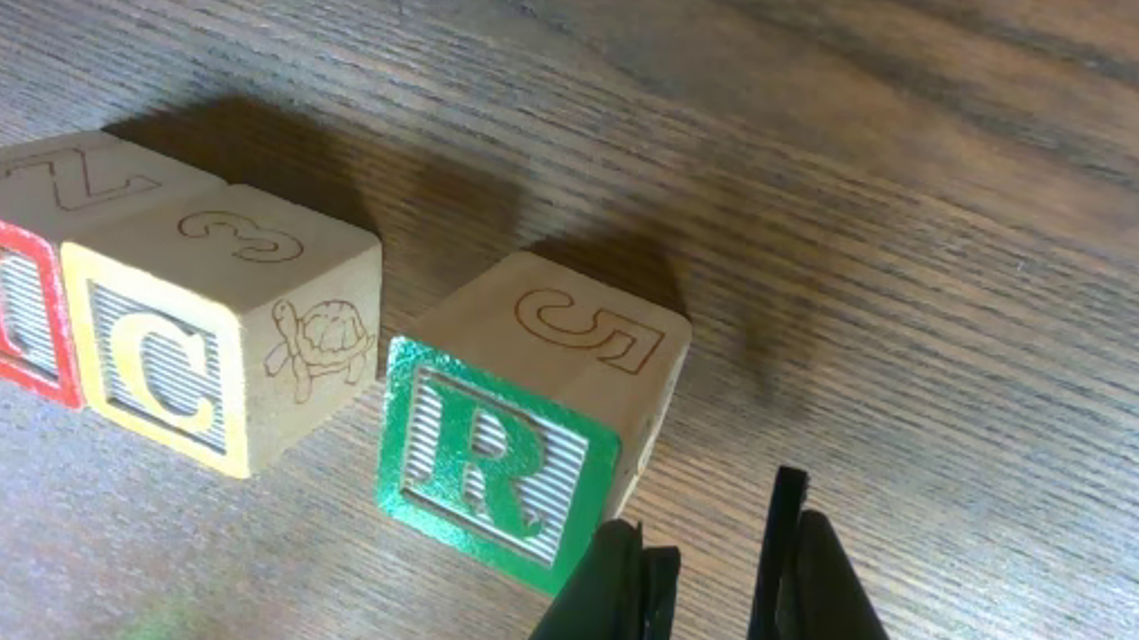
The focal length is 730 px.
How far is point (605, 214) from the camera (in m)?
0.10
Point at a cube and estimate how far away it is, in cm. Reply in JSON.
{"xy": [52, 187], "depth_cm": 10.6}
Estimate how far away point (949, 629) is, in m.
0.12
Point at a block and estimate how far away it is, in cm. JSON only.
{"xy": [535, 364], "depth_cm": 8.9}
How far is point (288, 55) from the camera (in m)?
0.11
